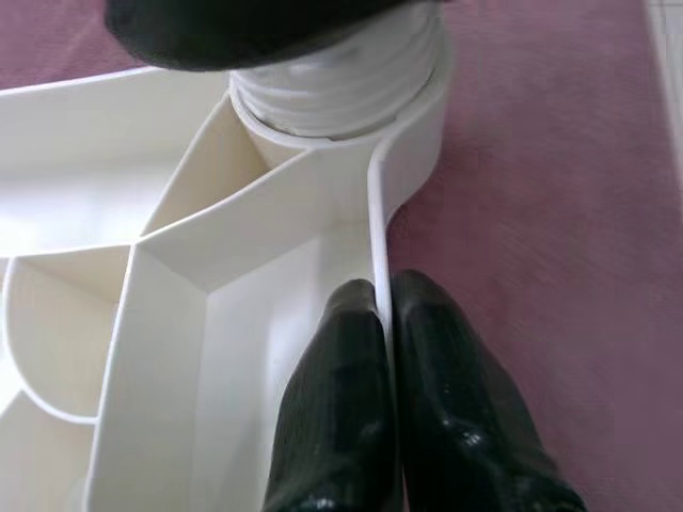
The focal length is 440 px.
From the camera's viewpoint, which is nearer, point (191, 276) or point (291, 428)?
point (291, 428)

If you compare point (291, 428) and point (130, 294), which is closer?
point (291, 428)

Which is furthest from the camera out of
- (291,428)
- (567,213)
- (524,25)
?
(524,25)

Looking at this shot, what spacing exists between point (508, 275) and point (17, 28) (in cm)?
30.1

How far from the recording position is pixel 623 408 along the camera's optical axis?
0.112 metres

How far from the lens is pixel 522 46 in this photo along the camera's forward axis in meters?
0.165

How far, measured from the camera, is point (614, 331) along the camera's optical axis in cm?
12.0

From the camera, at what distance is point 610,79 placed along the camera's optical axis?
15.4cm

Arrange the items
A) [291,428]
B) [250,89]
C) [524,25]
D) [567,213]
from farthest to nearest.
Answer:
[524,25] > [567,213] > [250,89] > [291,428]

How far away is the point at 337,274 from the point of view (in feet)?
0.459

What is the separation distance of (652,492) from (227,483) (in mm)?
109

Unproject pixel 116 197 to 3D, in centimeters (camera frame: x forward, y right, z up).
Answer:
(19.0, -9.9, 2.6)

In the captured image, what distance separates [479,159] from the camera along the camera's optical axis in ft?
0.493

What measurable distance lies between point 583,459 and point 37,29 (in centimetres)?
32.8

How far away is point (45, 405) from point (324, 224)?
96 millimetres

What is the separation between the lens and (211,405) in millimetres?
136

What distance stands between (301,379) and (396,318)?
2.0 centimetres

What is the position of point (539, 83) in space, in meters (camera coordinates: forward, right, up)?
(0.158, 0.071, 0.063)

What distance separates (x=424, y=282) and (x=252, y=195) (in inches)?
2.47

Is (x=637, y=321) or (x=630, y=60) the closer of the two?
(x=637, y=321)

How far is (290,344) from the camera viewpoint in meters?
0.137

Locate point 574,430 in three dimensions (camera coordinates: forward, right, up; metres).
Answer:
(0.111, 0.059, -0.044)

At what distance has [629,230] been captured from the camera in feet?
0.427
